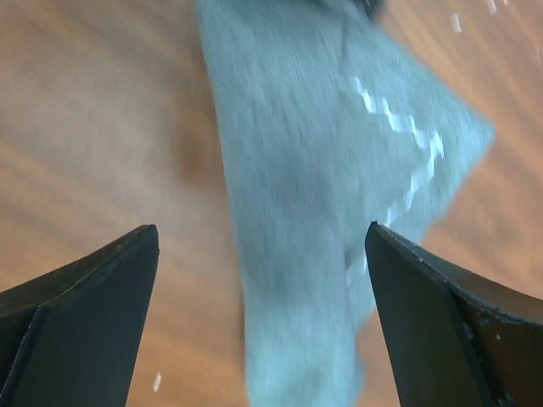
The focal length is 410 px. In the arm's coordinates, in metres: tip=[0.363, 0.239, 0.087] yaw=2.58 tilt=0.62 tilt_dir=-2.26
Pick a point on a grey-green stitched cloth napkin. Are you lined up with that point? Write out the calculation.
Grey-green stitched cloth napkin: pixel (344, 137)
Spot straight below the gripper: (255, 208)
Offset right in the image ≈ 0.049 m
Offset up in the image ≈ 0.025 m
Image right, in the arm's axes = (cos(yaw), sin(yaw)) = (cos(2.58), sin(2.58)) = (-0.846, 0.533)
Image up, in the arm's axes = (-sin(yaw), cos(yaw)) = (-0.533, -0.846)
Move = offset right · image right + offset up · image up = 0.049 · (-0.846, 0.533) + 0.025 · (-0.533, -0.846) = (-0.055, 0.005) m
Goal = tip + move = (0.363, 0.239) + (-0.055, 0.005) = (0.308, 0.244) m
Length of the move = √((-0.055)² + 0.005²) = 0.055 m
Lined up (within 0.02 m)? 0.055 ≥ 0.02, so no
